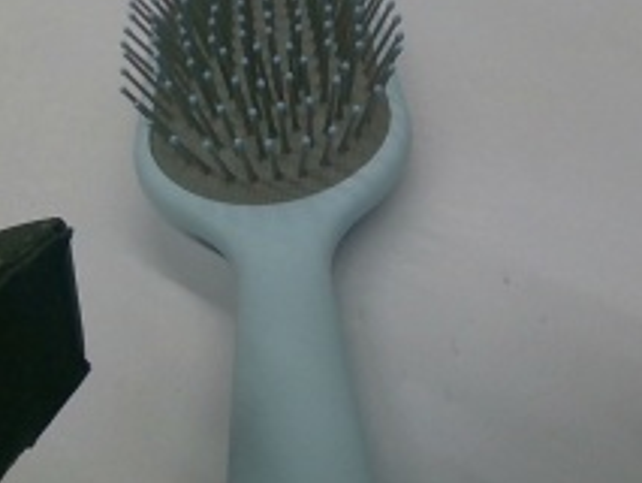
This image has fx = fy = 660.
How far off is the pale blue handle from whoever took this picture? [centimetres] Roughly 12.1 cm
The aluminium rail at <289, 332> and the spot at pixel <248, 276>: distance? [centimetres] Not found
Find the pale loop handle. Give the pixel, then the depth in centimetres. Pale loop handle not found
